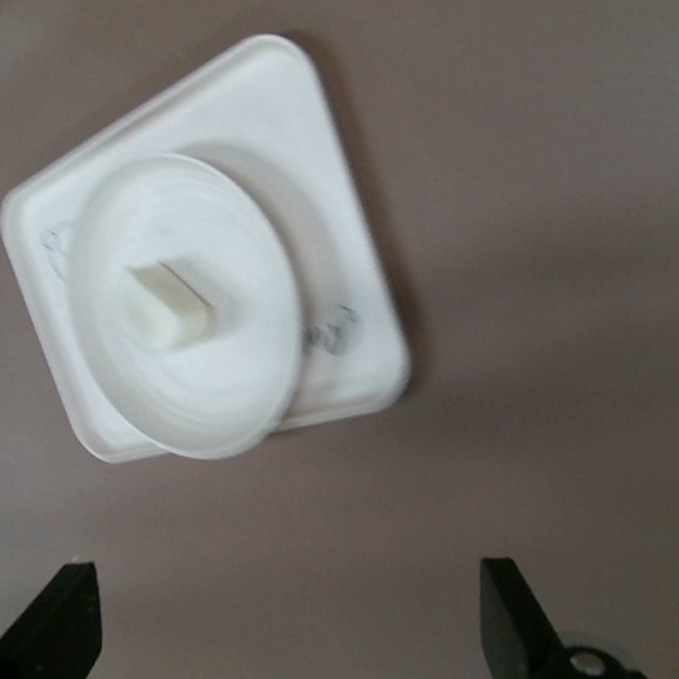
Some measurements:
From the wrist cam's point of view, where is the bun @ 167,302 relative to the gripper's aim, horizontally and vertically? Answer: 8.9 centimeters to the left and 5.3 centimeters up, roughly.
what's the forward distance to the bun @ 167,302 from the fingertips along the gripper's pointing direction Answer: Approximately 24.5 centimeters.
